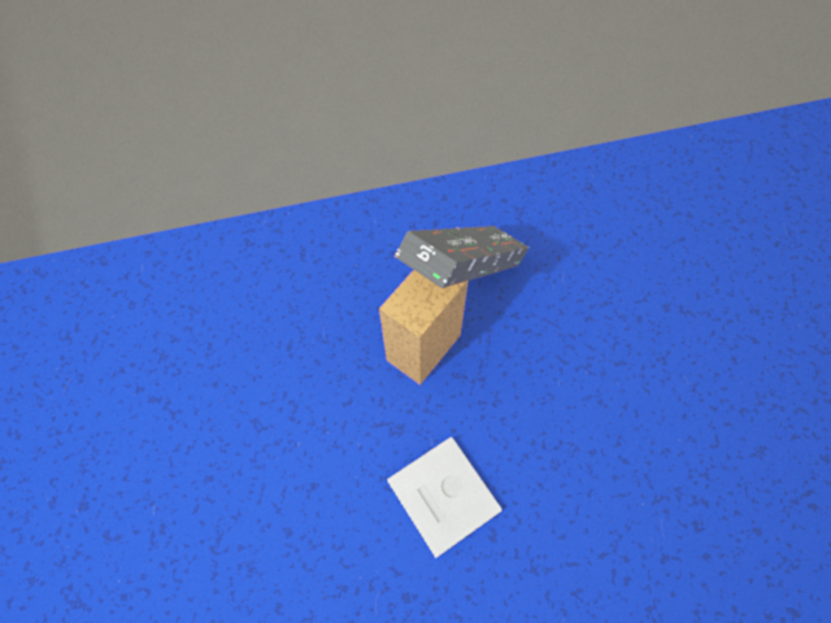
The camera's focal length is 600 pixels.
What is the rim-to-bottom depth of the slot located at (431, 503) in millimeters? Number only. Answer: 4
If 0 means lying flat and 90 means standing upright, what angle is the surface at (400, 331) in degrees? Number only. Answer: 89
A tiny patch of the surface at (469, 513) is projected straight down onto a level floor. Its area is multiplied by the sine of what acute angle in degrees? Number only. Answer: 90
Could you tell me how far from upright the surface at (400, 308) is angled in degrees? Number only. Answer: 90
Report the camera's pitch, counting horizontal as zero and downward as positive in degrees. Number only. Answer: 64
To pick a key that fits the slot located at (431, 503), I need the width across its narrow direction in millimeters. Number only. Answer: 8
